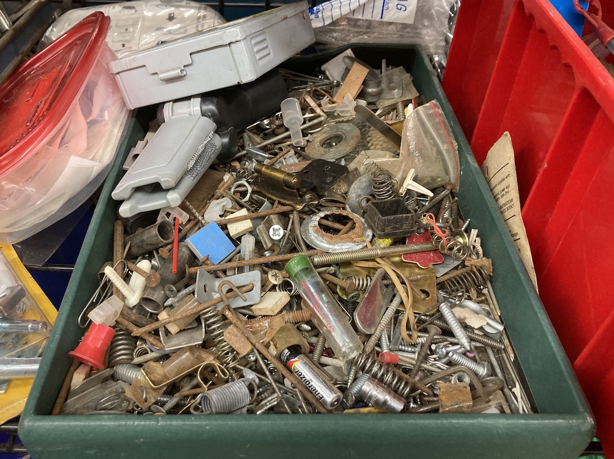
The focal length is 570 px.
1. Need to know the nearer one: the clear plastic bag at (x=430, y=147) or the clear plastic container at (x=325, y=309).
clear plastic container
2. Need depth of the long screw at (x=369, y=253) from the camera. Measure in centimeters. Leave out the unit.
33.9
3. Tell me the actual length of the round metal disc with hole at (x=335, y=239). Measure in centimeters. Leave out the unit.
4.5
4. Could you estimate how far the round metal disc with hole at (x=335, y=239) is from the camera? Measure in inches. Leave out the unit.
13.9
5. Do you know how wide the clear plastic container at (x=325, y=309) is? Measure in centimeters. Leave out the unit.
1.5
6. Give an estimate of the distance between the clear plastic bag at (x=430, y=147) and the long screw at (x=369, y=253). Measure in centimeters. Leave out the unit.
10.3
